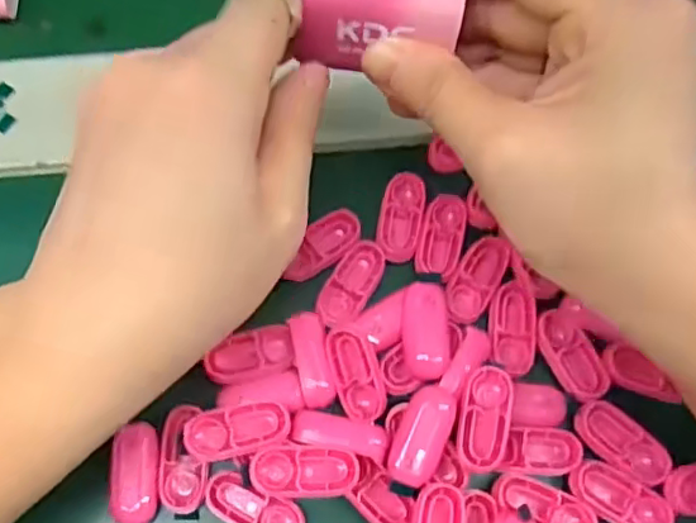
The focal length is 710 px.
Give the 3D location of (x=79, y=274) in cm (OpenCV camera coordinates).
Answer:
(-6.9, 0.3, 17.8)

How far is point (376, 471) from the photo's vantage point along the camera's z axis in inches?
9.23

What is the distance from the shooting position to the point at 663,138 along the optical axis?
7.33 inches

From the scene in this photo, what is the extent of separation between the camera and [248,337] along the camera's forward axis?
0.797 ft

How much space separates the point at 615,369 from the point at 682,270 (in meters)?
0.072

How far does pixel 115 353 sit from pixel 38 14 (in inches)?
7.87

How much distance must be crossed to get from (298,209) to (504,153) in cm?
5.8

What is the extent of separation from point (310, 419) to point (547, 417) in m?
0.080

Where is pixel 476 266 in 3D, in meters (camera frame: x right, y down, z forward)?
(0.047, 0.002, 0.265)

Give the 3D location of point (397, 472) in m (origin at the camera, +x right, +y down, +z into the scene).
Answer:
(0.016, 0.068, 0.227)

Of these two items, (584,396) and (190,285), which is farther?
(584,396)

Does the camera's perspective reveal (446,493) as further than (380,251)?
No

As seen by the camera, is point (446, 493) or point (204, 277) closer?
point (204, 277)

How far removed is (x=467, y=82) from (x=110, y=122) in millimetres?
99

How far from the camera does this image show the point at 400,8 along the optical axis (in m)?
0.209

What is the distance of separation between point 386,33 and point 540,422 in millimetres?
135

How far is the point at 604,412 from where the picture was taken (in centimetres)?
24.9

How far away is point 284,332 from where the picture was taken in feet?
0.803

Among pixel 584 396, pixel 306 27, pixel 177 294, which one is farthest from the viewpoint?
pixel 584 396

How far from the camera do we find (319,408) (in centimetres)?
24.0

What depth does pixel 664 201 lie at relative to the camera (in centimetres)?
18.9

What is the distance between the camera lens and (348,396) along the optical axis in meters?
0.243

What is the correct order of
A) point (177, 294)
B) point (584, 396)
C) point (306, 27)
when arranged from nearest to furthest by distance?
point (177, 294) < point (306, 27) < point (584, 396)
